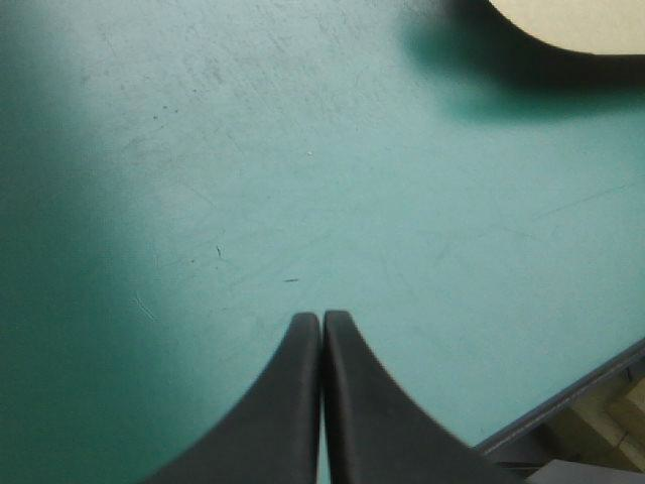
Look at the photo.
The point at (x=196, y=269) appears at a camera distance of 310 mm.
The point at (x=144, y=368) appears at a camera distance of 272 mm.
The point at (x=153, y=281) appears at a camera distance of 303 mm.
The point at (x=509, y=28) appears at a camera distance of 476 mm.
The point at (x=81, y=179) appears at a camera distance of 350 mm.
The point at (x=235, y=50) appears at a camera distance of 444 mm.
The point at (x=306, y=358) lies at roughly 93 mm from the camera.
